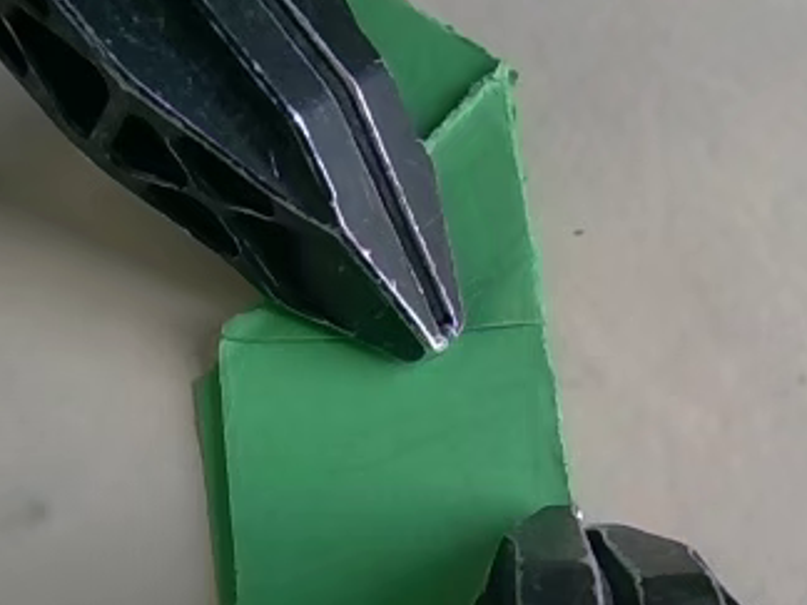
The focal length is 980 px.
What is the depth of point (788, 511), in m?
0.109
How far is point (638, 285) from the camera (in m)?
0.121
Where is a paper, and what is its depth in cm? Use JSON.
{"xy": [364, 511], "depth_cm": 10.4}
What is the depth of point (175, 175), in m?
0.104
